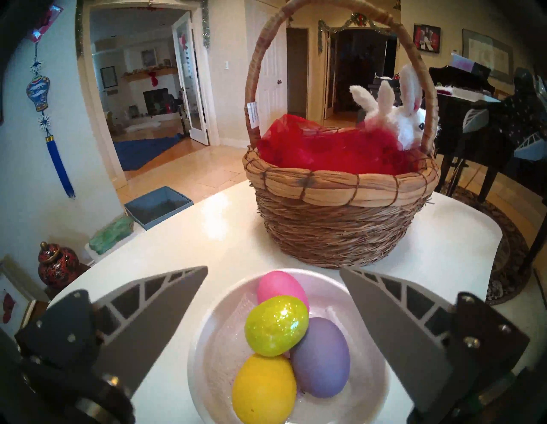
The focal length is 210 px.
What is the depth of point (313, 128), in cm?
33.4
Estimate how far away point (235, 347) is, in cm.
16.4
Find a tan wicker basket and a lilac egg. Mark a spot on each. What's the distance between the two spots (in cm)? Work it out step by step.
Tan wicker basket: at (331, 220), depth: about 19.7 cm
Lilac egg: at (319, 358), depth: about 12.3 cm
Difference across the image: about 8.9 cm
Depth difference = 19.7 - 12.3 = 7.4 cm
Straight-line distance = sqrt(difference across the image^2 + depth difference^2) = sqrt(8.9^2 + 7.4^2) = 11.6 cm
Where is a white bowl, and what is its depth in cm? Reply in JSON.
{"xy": [219, 349], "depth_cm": 15.5}
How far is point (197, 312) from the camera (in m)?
0.210
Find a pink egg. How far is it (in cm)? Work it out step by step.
Location: (278, 283)
Opposite edges: (258, 285), (305, 293)
Size in pixels = sqrt((305 - 258)^2 + (293 - 285)^2) = 48 px
Actual size: about 3.8 cm
Depth = focal length * actual size / size in pixels = 210 * 3.8 / 48 = 16.6 cm
